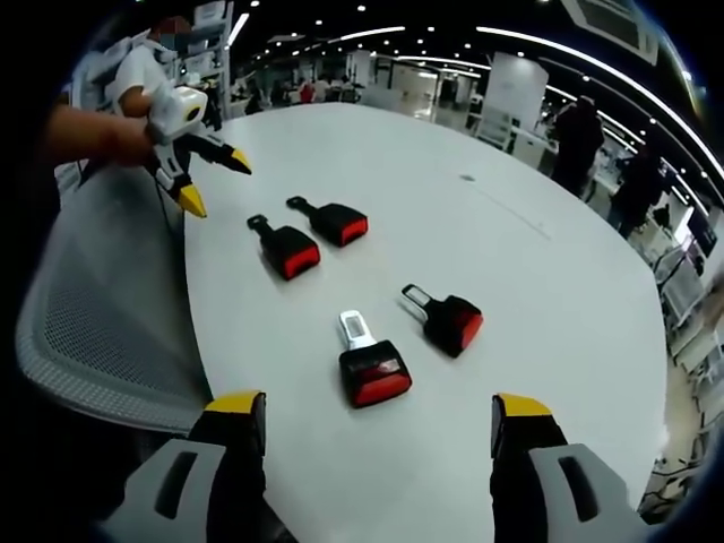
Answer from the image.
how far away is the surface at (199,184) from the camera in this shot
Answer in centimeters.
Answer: 44.3 cm
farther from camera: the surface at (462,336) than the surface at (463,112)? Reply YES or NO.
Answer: NO
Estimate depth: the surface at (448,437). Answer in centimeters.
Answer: 16.6 cm
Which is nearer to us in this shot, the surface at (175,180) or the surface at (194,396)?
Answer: The surface at (194,396)
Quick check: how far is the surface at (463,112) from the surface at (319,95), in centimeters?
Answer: 284.6 cm
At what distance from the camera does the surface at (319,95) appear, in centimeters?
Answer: 369.0 cm
